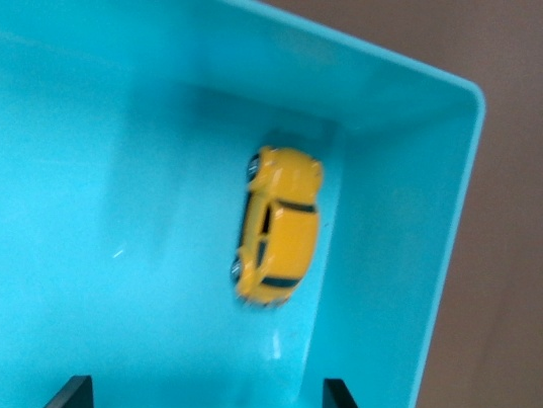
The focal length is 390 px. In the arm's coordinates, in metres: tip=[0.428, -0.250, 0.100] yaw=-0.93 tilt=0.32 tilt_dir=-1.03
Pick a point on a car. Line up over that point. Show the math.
Car: pixel (277, 224)
Where the gripper would land: (170, 311)
Offset right in the image ~ 0.064 m
Offset up in the image ~ 0.059 m
Image right, in the arm's axes = (cos(yaw), sin(yaw)) = (cos(-0.93), sin(-0.93)) = (0.598, -0.802)
Image up, in the arm's axes = (-sin(yaw), cos(yaw)) = (0.802, 0.598)
Move = offset right * image right + offset up * image up = 0.064 * (0.598, -0.802) + 0.059 * (0.802, 0.598) = (0.086, -0.016) m
Goal = tip + move = (0.428, -0.250) + (0.086, -0.016) = (0.514, -0.266) m
Distance to move = sqrt(0.086**2 + (-0.016)**2) = 0.087 m
Already lined up (within 0.02 m)? 0.087 >= 0.02, so no
